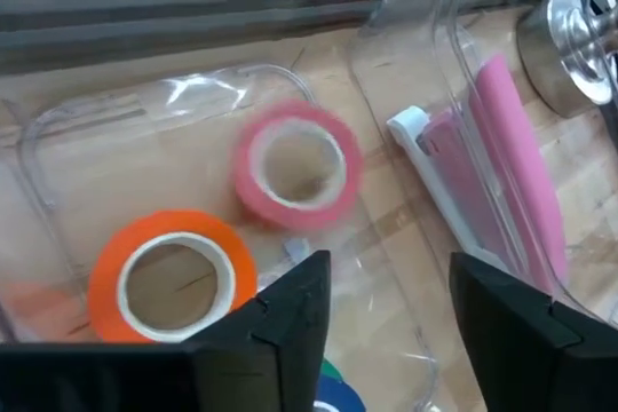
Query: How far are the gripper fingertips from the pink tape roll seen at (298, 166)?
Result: Looks like 0.122m.
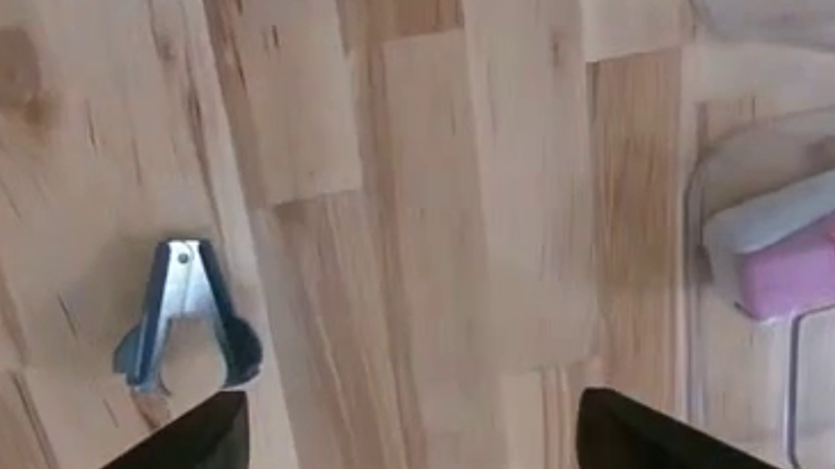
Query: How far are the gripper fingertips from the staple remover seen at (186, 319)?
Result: Looks like 0.183m.
